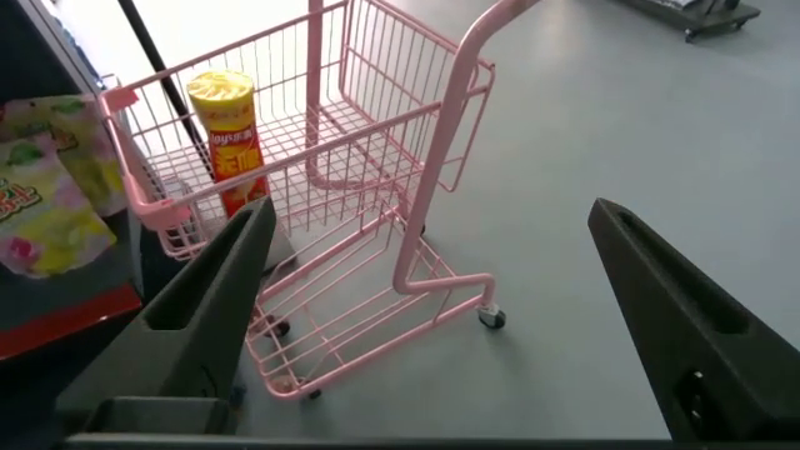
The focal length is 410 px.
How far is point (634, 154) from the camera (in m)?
1.574
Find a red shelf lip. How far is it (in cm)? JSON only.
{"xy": [118, 300], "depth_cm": 63.3}
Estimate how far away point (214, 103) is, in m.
0.428
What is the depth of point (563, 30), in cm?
224.8
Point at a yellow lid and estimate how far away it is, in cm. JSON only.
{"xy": [218, 86], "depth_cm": 44.1}
